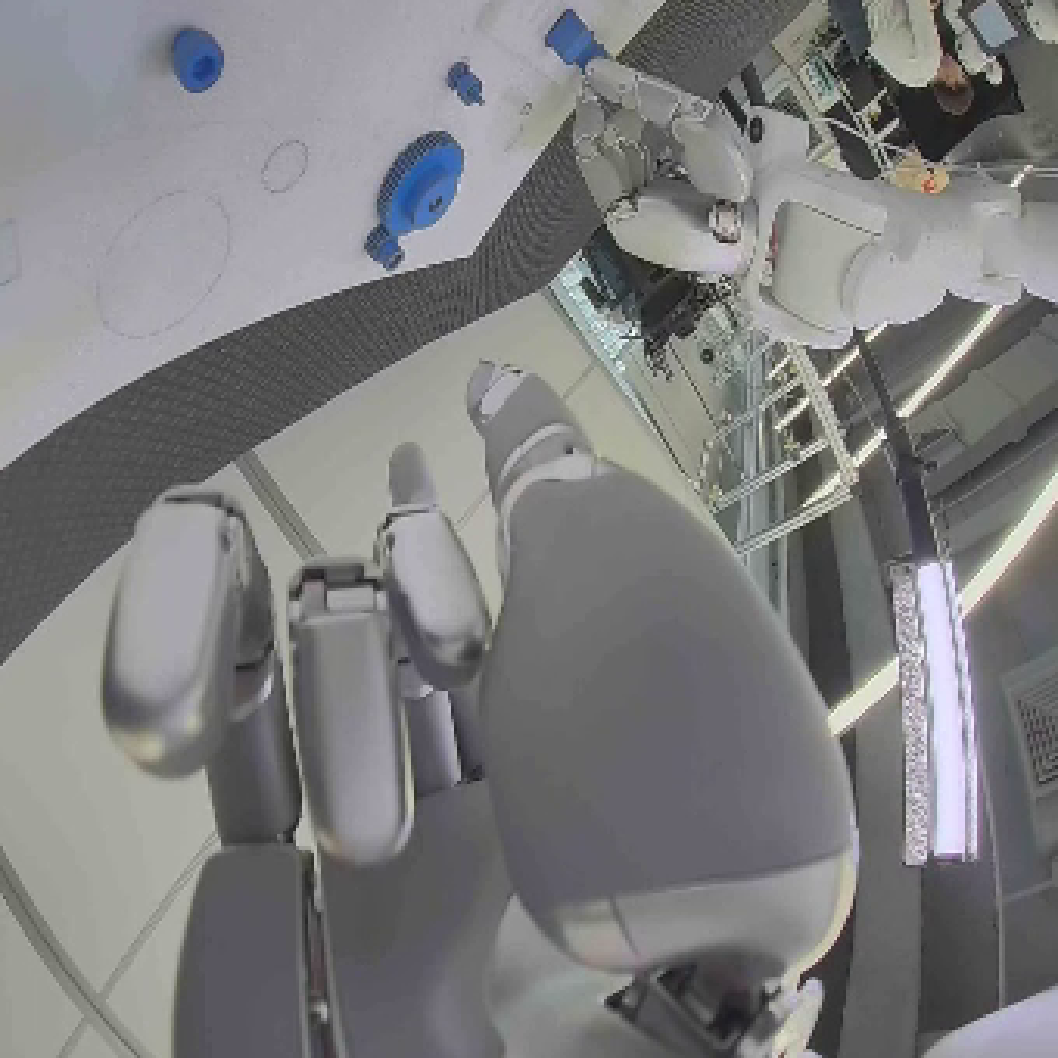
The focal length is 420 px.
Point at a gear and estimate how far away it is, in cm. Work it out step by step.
Pixel: (421, 185)
Edge pixels: (376, 259), (450, 136)
Apparent size = √((450 - 376)² + (259 - 136)²) = 144 px
Physical size ≈ 7.5 cm
Distance = focal length · physical size / apparent size = 420 · 7.5 / 144 = 21.9 cm
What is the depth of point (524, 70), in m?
0.20
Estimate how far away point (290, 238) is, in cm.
17.6
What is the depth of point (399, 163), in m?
0.19
